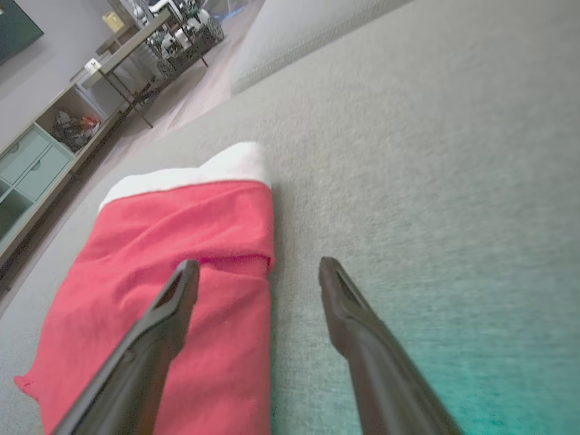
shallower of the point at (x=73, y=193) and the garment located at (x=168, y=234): the garment located at (x=168, y=234)
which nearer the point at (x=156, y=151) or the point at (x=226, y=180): the point at (x=226, y=180)
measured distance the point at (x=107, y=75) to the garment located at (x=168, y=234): 223.3 cm
